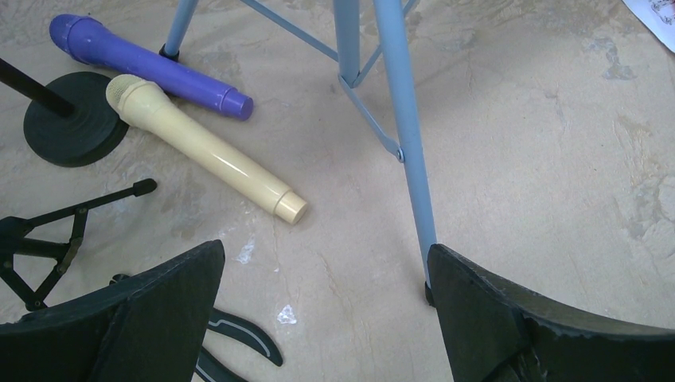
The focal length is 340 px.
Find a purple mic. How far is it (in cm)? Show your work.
Pixel: (80, 35)
Endpoints: (51, 23), (247, 118)
Size in pixels = √((247 − 51)² + (118 − 23)²) = 218 px
Real size ≈ 23.2 cm
Distance from the camera = focal length × real size ÷ size in pixels = 340 × 23.2 ÷ 218 = 36.2 cm
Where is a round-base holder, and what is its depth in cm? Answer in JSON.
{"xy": [71, 141], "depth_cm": 35.3}
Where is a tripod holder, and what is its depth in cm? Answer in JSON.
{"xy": [17, 227], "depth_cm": 25.9}
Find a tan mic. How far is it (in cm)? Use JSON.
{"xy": [139, 101], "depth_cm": 33.2}
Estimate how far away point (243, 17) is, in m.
0.406
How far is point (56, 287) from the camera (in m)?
0.327
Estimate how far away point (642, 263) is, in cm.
30.5
